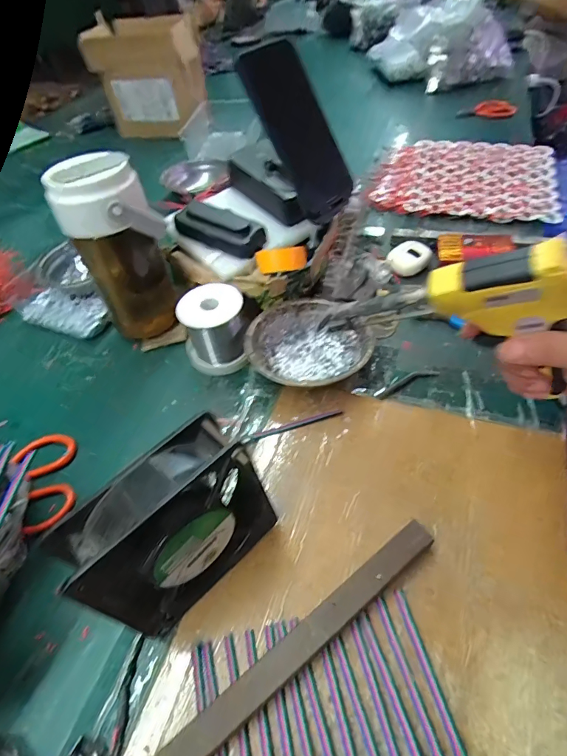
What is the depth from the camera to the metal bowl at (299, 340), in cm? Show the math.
Opposite edges: (244, 343), (375, 343)
True size across the line of sight ≈ 13.6 cm
Size in the image = 375 − 244 = 131 px
Focal length ≈ 410 px
Distance from the camera = focal length × true size / size in the image = 410 × 13.6 / 131 = 42.6 cm
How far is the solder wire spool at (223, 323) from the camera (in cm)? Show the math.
Opposite edges: (218, 282), (218, 376)
True size across the line of sight ≈ 10.2 cm
Size in the image = 376 − 282 = 94 px
Distance from the camera = focal length × true size / size in the image = 410 × 10.2 / 94 = 44.5 cm
